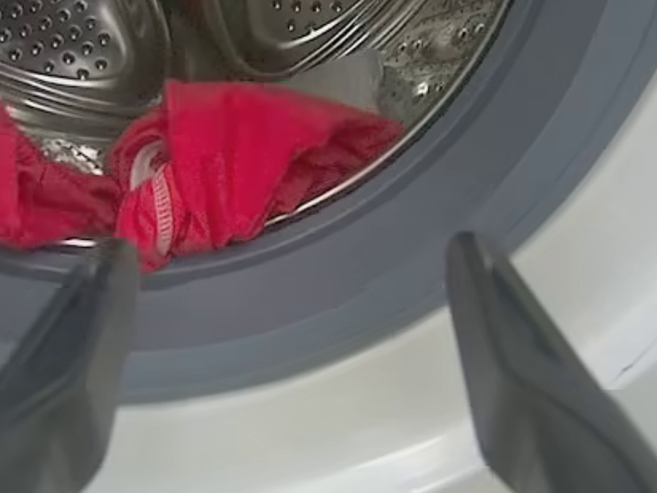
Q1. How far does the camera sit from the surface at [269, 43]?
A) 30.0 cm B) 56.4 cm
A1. B)

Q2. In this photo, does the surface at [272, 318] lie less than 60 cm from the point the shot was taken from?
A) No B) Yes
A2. B)

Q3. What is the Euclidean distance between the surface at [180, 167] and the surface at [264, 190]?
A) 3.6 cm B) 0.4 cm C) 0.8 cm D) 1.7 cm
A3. A)

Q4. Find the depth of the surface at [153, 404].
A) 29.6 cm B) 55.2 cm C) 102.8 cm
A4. A)

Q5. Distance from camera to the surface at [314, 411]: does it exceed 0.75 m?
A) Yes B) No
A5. B)

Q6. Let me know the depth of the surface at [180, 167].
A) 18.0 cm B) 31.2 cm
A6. B)

